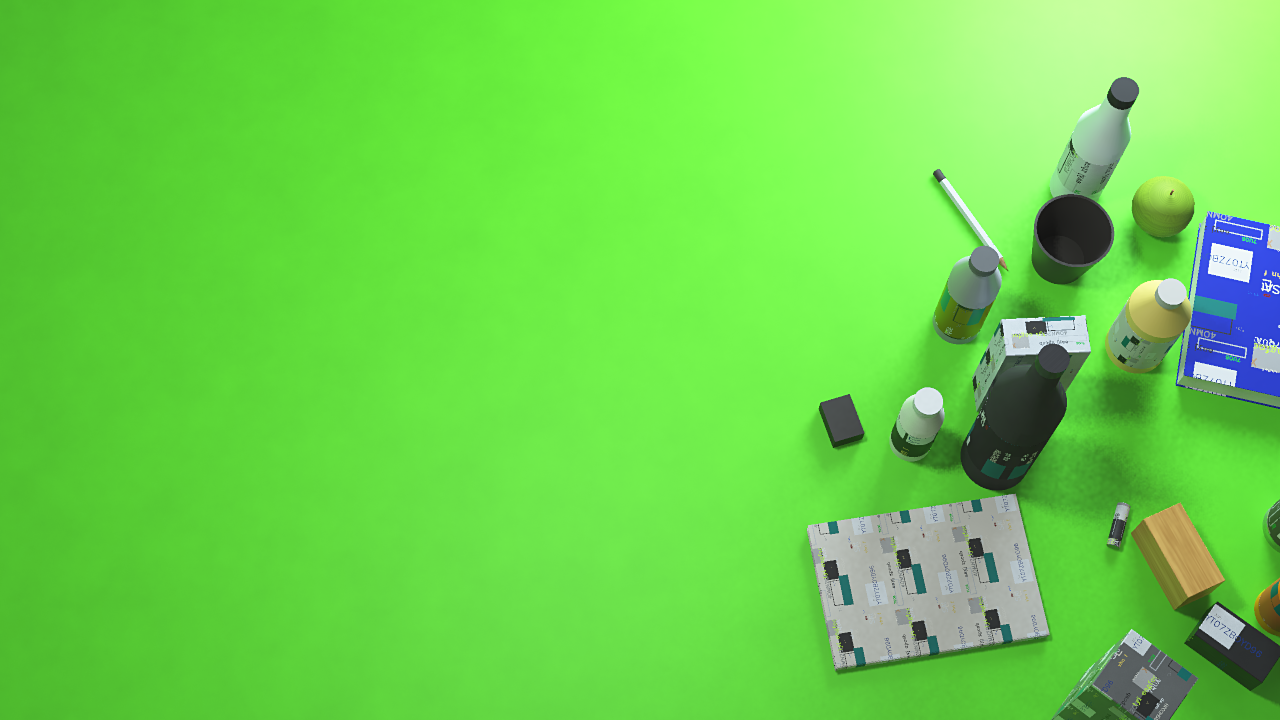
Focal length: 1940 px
What's the z-distance of the spot at pixel (812, 601) from the camera? Its depth is about 2.07 meters.
How far back from the lens is the bottle located at (1016, 421)? That's 1.94 meters.
How much distance separates the camera from the block located at (841, 420)? Depth: 2.13 meters.
How far into the scene is the spot at pixel (886, 574), counting from the camera? I'd say 2.07 meters.
